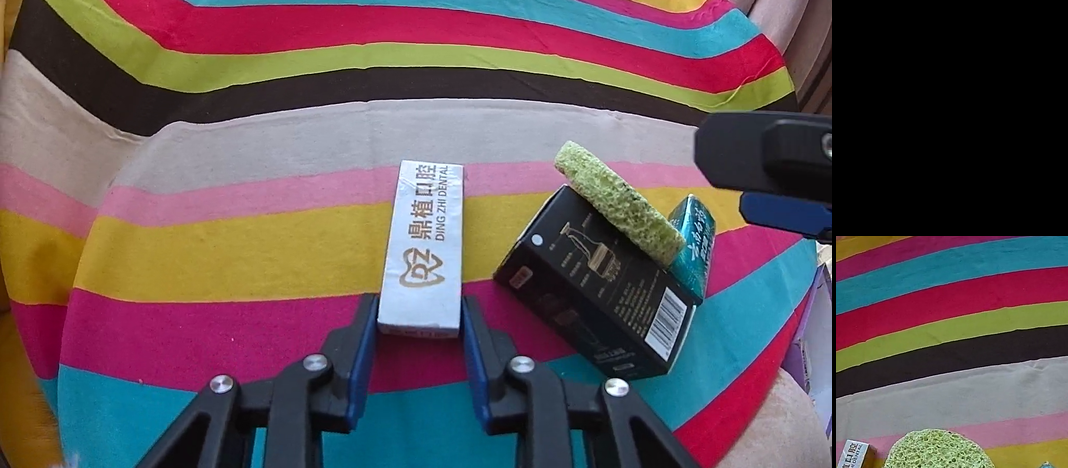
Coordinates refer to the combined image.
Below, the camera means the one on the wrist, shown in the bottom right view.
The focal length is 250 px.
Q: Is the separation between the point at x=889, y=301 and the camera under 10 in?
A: No
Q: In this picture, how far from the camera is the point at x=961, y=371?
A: The depth is 251 mm.
